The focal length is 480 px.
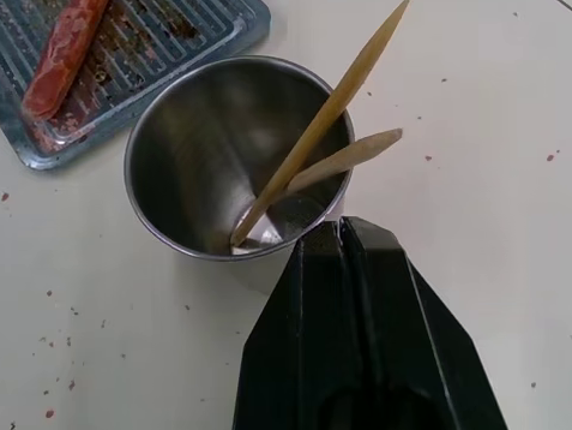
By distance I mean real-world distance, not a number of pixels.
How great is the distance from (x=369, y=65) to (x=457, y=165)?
0.101m

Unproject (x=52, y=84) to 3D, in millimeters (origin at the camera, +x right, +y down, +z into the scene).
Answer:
(-123, -69, 254)

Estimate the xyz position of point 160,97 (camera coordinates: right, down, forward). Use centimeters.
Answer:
(-4.5, -4.2, 17.2)

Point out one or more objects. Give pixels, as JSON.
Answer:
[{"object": "cup", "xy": [238, 157]}]

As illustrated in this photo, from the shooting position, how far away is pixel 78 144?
0.249 m

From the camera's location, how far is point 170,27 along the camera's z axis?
0.275 meters

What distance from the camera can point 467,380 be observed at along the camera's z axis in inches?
2.35

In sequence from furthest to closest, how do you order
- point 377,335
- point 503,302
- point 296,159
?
point 503,302
point 296,159
point 377,335

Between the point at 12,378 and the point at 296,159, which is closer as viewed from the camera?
the point at 296,159

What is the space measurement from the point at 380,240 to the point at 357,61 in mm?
83

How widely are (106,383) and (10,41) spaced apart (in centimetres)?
21.0

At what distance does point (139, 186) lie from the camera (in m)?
0.169

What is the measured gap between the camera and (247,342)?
0.067m

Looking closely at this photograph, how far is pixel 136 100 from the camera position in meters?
0.258

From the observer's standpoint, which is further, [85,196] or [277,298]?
[85,196]

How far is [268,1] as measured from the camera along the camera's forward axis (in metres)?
0.282

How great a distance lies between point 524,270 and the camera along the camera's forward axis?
202mm

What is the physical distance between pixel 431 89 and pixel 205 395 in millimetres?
184
